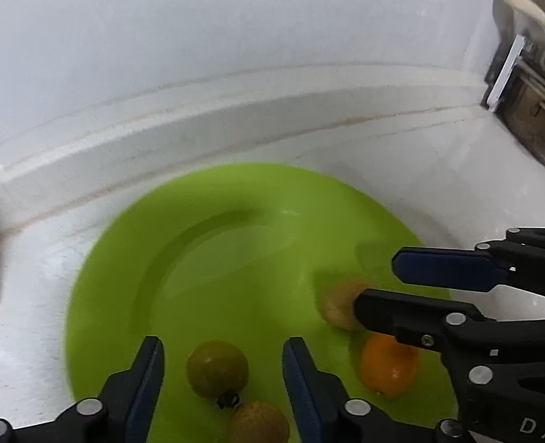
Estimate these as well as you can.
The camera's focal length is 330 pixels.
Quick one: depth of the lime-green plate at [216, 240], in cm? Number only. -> 20.0
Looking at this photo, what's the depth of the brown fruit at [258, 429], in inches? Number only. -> 4.5
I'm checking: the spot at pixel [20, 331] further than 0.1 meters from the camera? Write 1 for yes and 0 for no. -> 1
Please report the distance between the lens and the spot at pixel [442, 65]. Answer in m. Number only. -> 0.377
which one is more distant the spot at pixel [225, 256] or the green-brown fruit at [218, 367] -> spot at pixel [225, 256]
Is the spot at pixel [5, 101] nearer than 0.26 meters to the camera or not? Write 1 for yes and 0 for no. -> 1
